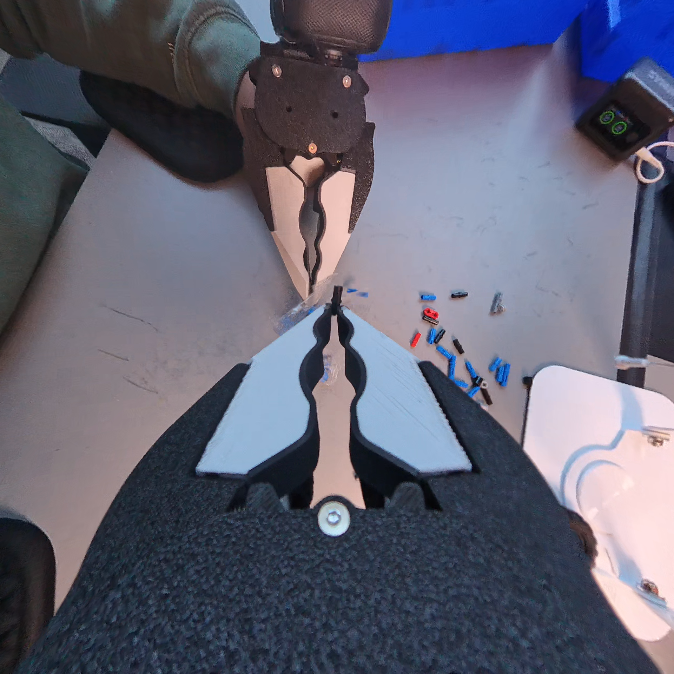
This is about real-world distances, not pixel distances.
Straight-line distance, the point at x=5, y=292 to the point at x=350, y=290? Use a full sentence.
Taking depth into account, the point at x=5, y=292 and the point at x=350, y=290 are 30.1 centimeters apart.
Which sits closer to the camera, the point at x=5, y=292 or the point at x=630, y=462, in this frame? Use a full sentence.
For the point at x=5, y=292 versus the point at x=630, y=462, closer to the camera is the point at x=5, y=292.
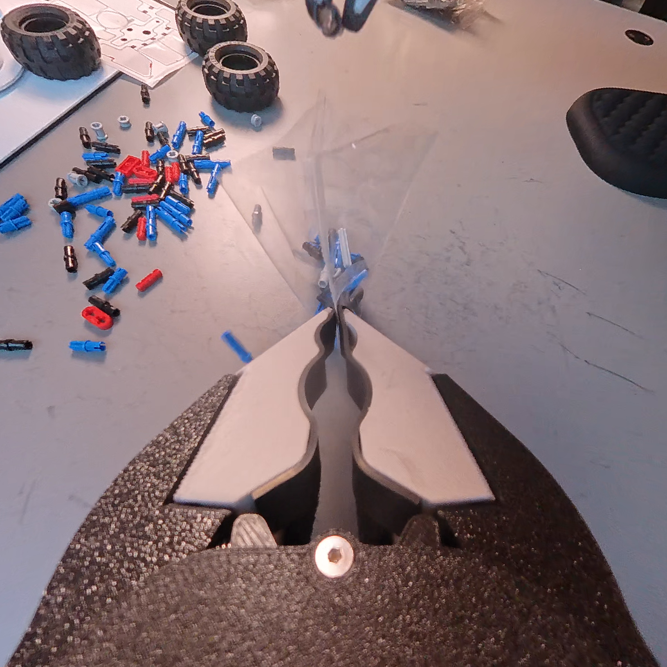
Straight-line distance, the point at x=462, y=342 to the point at x=332, y=368? Use a full sentence.
Taking depth into account, the point at x=462, y=342 and the point at x=332, y=368 are 7.9 centimeters apart.
Which sits closer to the camera, the point at x=462, y=342 or the point at x=300, y=93, in this frame? Use a full sentence.
For the point at x=462, y=342 versus the point at x=300, y=93, closer to the camera is the point at x=462, y=342.
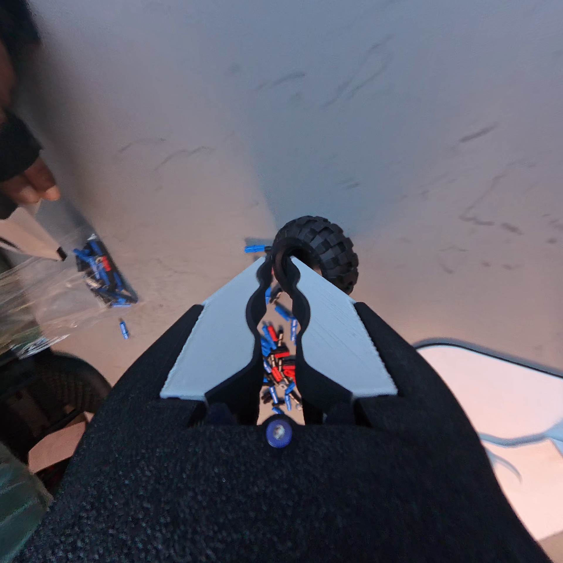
Straight-line distance, the point at x=424, y=404 to the point at x=251, y=254? Use a full sentence.
Taking depth into account, the point at x=424, y=404 and the point at x=251, y=254 are 14.5 centimeters apart.
Which sits closer to the camera, the point at x=442, y=75 or the point at x=506, y=288, in this frame? Use a full sentence.
For the point at x=442, y=75 versus the point at x=506, y=288, closer to the camera is the point at x=442, y=75.
